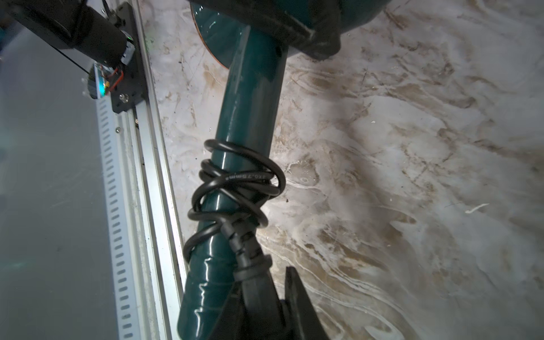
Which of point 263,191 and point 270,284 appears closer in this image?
point 270,284

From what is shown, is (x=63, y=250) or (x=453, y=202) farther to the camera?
(x=63, y=250)

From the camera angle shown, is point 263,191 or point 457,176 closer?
point 263,191

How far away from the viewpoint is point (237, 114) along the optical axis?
10.0 cm

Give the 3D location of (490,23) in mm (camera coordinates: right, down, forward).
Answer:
(210, -127, 180)

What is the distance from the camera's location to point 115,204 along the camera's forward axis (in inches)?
11.77

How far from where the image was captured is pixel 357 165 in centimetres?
19.9

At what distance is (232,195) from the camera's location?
93 millimetres

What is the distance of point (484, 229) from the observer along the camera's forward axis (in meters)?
0.161

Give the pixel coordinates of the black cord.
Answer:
(235, 182)

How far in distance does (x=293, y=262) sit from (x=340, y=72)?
20.5cm

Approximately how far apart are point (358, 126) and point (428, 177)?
0.078 m

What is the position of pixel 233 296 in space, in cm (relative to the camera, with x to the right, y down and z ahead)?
(-1.3, 4.3, 6.9)

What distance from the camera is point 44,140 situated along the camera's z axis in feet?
1.273

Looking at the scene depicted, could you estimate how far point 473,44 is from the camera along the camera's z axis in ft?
0.595

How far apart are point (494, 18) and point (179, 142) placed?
1.212ft

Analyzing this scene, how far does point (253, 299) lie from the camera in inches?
2.68

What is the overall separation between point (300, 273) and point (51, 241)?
44.1cm
